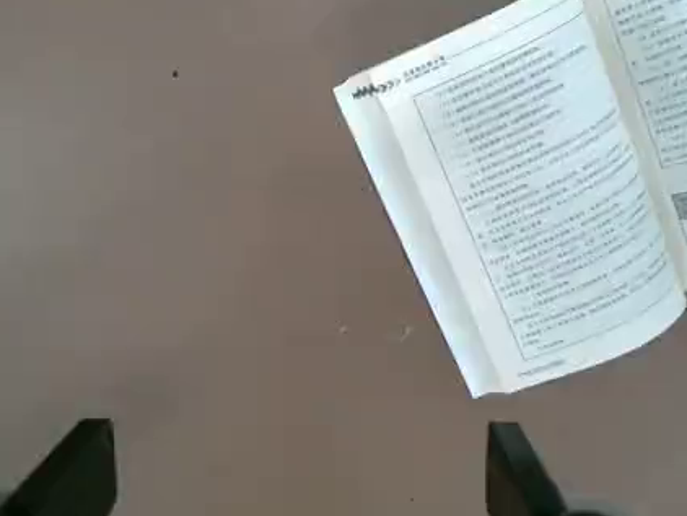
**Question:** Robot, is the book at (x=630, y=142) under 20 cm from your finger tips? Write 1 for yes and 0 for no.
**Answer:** 0

